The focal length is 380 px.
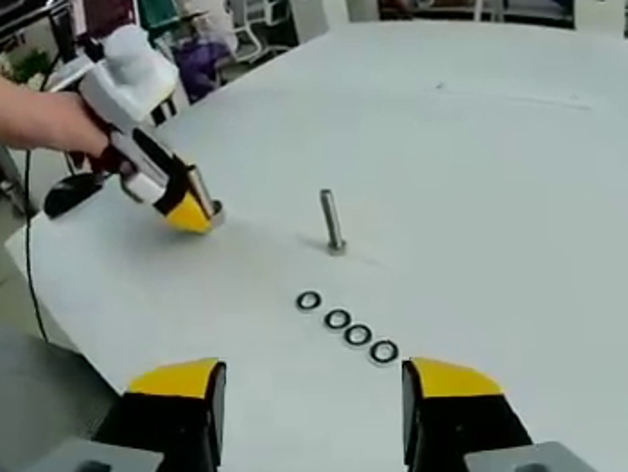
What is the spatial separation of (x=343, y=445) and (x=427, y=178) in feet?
0.912

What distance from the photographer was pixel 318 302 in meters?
0.288

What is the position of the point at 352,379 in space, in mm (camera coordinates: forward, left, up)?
(233, -25, -93)

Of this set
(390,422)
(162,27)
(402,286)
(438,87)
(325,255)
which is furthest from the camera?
(162,27)

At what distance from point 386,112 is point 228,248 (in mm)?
315

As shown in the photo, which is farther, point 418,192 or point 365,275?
point 418,192

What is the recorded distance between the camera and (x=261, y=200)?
412mm

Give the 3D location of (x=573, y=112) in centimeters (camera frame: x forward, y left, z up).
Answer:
(43.0, -37.5, 16.6)

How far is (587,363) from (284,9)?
13.202 ft

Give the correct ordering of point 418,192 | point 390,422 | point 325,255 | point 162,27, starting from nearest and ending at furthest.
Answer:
1. point 390,422
2. point 325,255
3. point 418,192
4. point 162,27

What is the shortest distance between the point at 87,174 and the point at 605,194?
2.314 feet

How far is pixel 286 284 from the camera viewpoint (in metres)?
0.309

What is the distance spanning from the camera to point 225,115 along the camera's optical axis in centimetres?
64.9

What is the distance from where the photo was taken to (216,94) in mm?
768

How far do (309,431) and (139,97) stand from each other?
278 millimetres

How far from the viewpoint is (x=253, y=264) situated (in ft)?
1.097

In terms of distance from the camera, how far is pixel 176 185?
0.334m

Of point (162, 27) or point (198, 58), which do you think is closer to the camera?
point (162, 27)

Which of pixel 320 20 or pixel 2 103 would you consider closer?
pixel 2 103

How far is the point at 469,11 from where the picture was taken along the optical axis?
12.948 ft

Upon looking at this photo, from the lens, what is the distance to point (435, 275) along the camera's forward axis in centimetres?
28.3

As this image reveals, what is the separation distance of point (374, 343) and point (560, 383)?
0.430ft

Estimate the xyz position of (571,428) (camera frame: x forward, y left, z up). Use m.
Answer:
(0.165, -0.152, -0.119)
